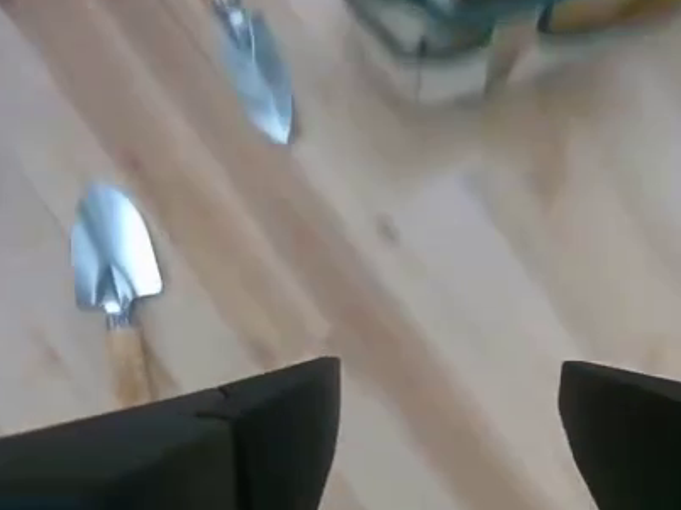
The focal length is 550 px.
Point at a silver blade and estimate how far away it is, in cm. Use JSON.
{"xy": [116, 266], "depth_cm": 30.1}
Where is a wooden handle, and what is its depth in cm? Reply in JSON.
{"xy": [122, 336], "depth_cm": 29.7}
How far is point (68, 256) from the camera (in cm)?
30.2
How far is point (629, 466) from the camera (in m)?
0.085
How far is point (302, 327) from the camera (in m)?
0.307
